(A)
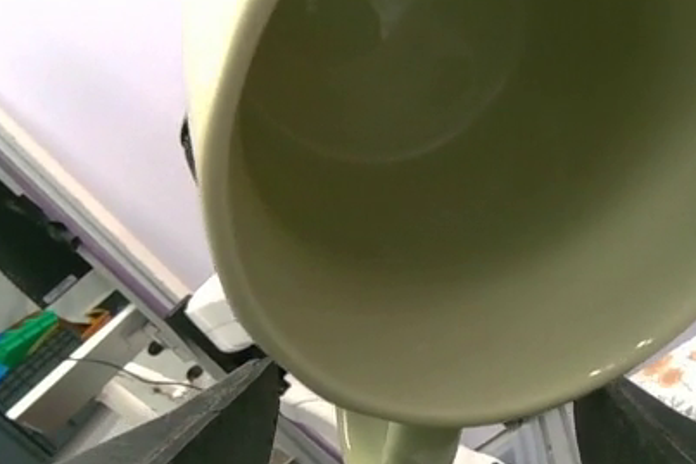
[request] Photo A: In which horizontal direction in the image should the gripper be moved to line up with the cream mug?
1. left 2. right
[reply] 2
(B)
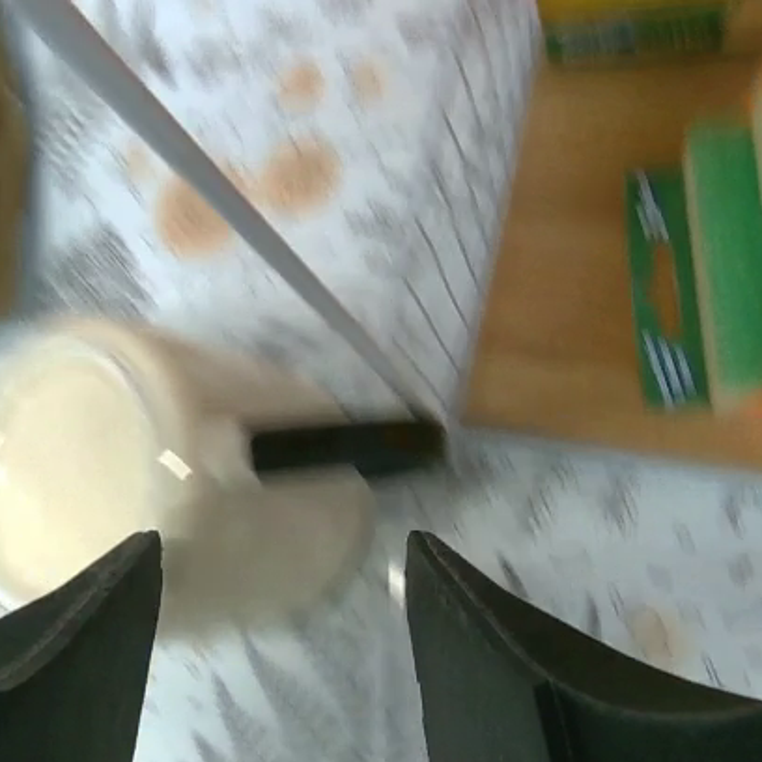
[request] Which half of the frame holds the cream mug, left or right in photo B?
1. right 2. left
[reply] 2
